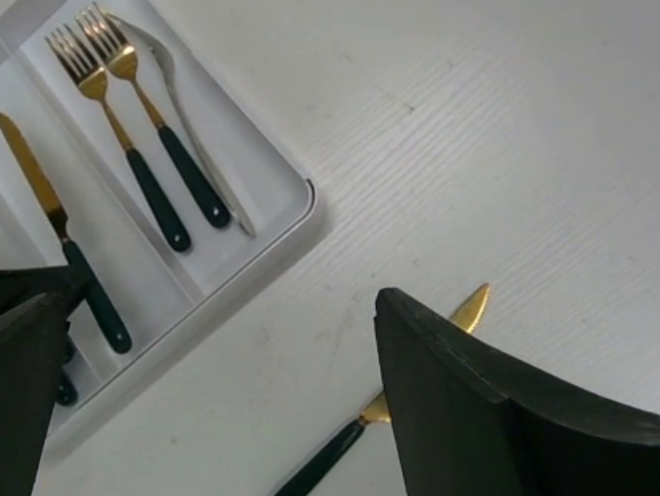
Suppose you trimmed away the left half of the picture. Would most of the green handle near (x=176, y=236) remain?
No

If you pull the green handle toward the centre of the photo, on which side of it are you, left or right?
Right

